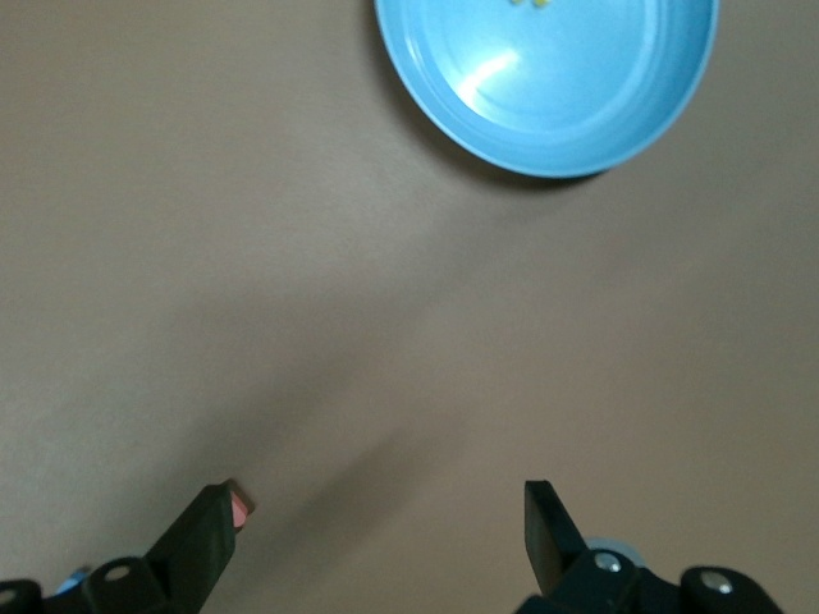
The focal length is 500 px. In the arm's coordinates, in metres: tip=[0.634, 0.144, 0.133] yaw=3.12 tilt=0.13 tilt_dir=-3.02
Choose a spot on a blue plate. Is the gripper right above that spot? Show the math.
Blue plate: pixel (558, 88)
Going straight down, the gripper lands at: (363, 386)
Error right in the image ~ 0.120 m
Error up in the image ~ 0.177 m
Image right, in the arm's axes = (cos(yaw), sin(yaw)) = (cos(3.12), sin(3.12)) = (-1.000, 0.022)
Image up, in the arm's axes = (-sin(yaw), cos(yaw)) = (-0.022, -1.000)
Move = error right * image right + error up * image up = 0.120 * (-1.000, 0.022) + 0.177 * (-0.022, -1.000) = (-0.124, -0.174) m
Target = tip + move = (0.634, 0.144) + (-0.124, -0.174) = (0.510, -0.030) m
Distance to move = sqrt((-0.124)**2 + (-0.174)**2) = 0.214 m
Lined up (within 0.02 m)? 0.214 >= 0.02, so no
